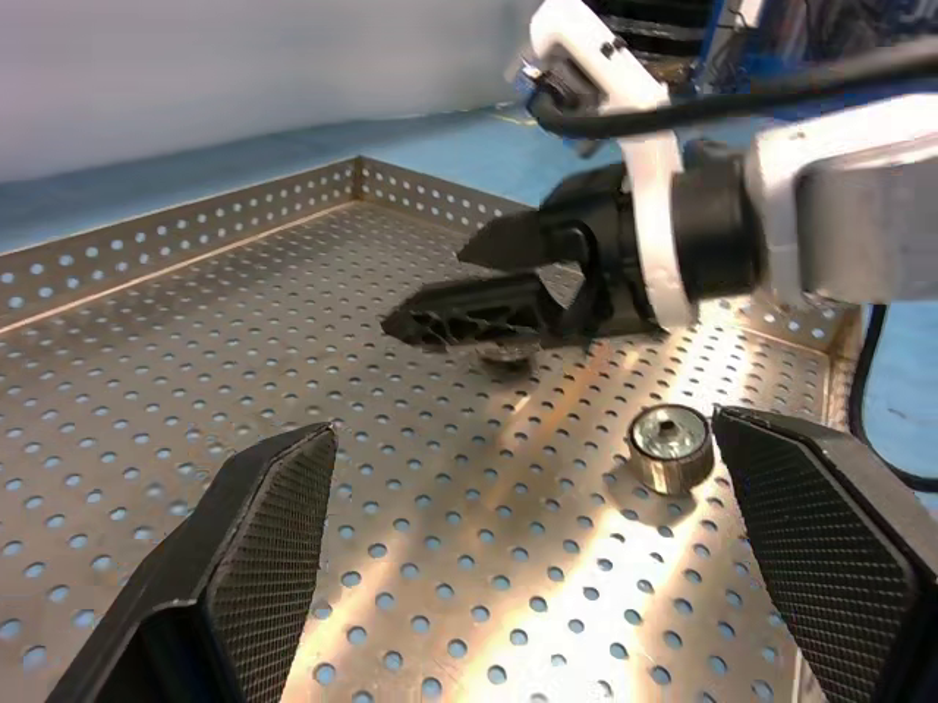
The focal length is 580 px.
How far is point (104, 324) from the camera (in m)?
0.325
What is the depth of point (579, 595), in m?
0.215
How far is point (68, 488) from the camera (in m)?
0.228
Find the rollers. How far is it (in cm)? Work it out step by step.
Pixel: (671, 447)
Opposite edges: (664, 405), (679, 493)
Size in the image = √((679 − 664)² + (493 − 405)²) = 89 px
Actual size ≈ 4.0 cm
Distance = focal length × actual size ÷ size in the image = 580 × 4.0 ÷ 89 = 26.1 cm
